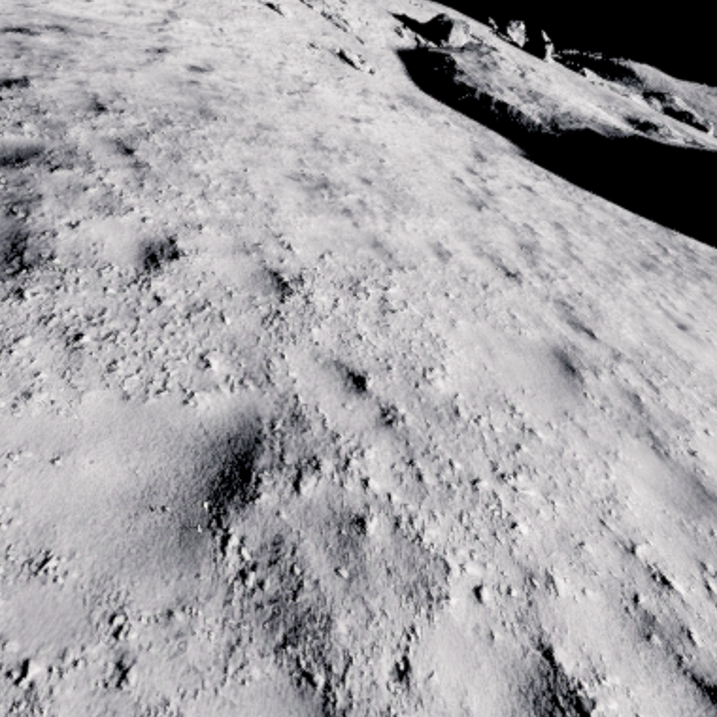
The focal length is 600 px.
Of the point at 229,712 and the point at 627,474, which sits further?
the point at 627,474

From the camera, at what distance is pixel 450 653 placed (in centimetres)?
309

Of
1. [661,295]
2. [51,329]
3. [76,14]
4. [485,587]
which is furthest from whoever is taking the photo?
[76,14]

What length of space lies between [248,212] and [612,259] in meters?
8.70

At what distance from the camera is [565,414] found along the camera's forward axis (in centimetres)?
552

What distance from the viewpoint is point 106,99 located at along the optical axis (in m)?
7.72

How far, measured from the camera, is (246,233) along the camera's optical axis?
5972 mm

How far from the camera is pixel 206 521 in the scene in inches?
123

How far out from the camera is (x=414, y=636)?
308cm

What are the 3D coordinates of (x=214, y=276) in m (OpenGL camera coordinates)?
(-1.25, 0.72, -5.04)

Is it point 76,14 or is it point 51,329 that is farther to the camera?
point 76,14

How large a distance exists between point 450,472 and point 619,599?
1159mm

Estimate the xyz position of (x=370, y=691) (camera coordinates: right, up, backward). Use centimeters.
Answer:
(4, -142, -279)

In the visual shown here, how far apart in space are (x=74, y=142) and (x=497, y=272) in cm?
548

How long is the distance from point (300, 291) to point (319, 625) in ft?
10.1

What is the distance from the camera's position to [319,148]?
33.4 ft

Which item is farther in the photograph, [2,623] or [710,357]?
[710,357]

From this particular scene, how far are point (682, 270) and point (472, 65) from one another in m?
20.1

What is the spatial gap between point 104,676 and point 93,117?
6.59 meters

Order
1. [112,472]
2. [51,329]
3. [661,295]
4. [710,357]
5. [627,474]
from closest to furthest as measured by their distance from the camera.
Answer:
[112,472], [51,329], [627,474], [710,357], [661,295]

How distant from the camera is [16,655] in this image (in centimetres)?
234

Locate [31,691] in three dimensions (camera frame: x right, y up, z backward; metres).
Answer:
(-1.22, -1.22, -2.28)

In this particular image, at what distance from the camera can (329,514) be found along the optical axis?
3.47m
